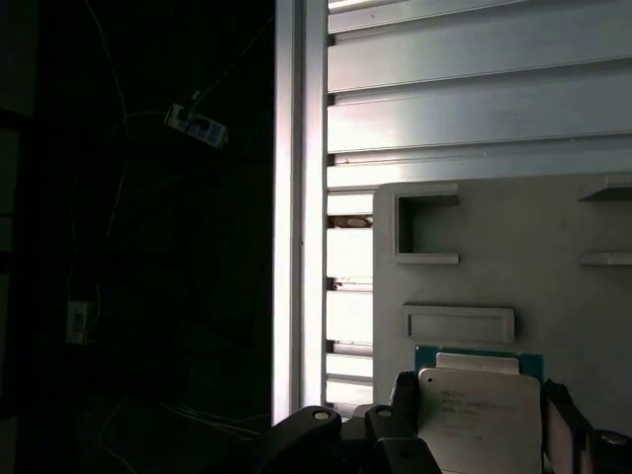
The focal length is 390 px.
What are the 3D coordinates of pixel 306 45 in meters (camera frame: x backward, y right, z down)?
(-0.234, -0.005, -0.120)

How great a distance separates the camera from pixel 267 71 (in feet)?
3.79

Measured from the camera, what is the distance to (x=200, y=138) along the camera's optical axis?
1221 millimetres

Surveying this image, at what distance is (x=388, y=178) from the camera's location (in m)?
0.22

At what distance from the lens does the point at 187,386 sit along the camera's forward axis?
1212mm

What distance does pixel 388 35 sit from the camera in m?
0.22

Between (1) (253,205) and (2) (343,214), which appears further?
(1) (253,205)

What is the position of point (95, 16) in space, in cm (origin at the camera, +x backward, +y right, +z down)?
(-139.8, -79.0, -82.5)

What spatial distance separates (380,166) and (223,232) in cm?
100.9

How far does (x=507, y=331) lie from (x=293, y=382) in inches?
4.55

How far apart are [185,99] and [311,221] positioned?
1189mm

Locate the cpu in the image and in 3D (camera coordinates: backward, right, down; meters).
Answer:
(479, 419), at (-0.150, 0.064, 0.067)

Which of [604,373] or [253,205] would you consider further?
[253,205]

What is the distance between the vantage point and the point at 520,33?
20.0 centimetres

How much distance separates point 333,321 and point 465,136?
4.87 inches

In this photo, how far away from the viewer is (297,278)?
23.2 cm

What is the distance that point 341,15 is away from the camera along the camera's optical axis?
22.9 cm
